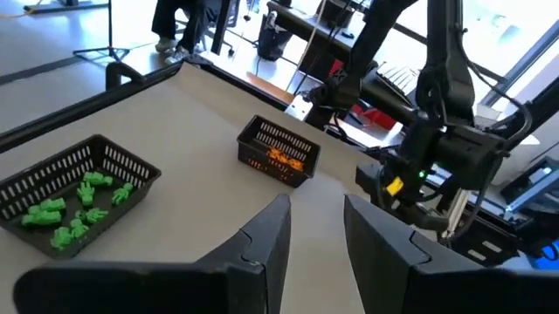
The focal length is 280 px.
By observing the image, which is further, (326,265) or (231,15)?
(231,15)

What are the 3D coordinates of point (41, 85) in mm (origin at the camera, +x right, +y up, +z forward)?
(-1433, 448, 1663)

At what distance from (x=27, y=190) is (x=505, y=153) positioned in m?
0.574

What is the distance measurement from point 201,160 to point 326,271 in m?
0.279

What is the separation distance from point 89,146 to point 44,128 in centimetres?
12.7

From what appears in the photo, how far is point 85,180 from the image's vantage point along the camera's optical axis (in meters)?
0.356

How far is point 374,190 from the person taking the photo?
1.370 ft

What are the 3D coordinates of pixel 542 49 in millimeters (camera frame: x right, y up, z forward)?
(2438, 1040, 2624)

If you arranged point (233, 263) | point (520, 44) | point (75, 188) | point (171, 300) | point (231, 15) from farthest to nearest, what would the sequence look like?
point (520, 44) → point (231, 15) → point (75, 188) → point (233, 263) → point (171, 300)

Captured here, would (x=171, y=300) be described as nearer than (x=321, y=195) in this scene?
Yes

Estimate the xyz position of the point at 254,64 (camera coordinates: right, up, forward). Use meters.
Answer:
(-0.293, 1.005, 2.978)

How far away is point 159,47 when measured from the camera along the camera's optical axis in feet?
8.039

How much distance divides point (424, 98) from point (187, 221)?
1.293 feet

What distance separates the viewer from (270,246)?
0.066 meters

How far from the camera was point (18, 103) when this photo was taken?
1503 millimetres

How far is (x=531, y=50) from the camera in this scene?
2.682 meters

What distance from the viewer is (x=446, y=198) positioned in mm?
659

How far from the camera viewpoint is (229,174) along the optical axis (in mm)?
502

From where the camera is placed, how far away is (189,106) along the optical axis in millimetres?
597

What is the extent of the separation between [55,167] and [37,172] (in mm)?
18

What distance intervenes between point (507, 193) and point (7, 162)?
12.463 feet

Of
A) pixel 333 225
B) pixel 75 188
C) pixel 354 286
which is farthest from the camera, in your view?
pixel 333 225

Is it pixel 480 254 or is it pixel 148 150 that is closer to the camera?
pixel 148 150
